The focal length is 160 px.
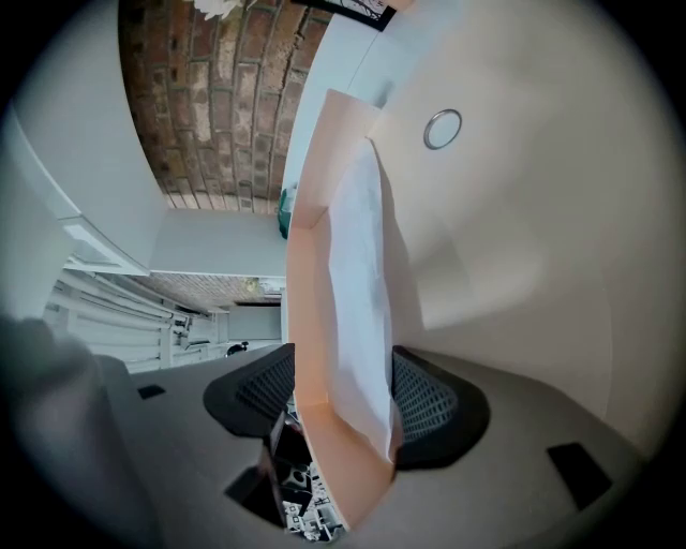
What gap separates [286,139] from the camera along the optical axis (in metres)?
0.366

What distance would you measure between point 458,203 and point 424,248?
1.22 inches

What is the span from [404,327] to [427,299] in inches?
0.90

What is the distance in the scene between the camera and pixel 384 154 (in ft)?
0.405

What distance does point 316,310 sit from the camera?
22.2 cm

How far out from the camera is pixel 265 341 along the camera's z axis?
2.097 m

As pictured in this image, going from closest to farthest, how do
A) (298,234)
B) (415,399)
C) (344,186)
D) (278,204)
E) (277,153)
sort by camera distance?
(415,399)
(344,186)
(298,234)
(277,153)
(278,204)

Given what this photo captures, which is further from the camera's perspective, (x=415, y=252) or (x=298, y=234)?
(x=298, y=234)

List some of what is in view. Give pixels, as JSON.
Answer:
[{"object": "sheet", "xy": [359, 269]}]

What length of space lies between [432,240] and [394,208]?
0.140 ft

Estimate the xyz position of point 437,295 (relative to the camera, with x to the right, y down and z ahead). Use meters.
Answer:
(0.053, 0.014, 0.085)

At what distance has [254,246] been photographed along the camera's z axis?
488mm

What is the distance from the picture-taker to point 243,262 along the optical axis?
18.06 inches

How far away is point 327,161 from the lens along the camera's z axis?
156 mm

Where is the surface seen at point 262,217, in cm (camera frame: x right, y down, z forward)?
(-29.5, -19.4, 53.1)

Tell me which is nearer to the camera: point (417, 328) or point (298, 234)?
point (417, 328)

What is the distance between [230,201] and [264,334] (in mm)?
2111

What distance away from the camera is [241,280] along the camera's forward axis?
1352 millimetres
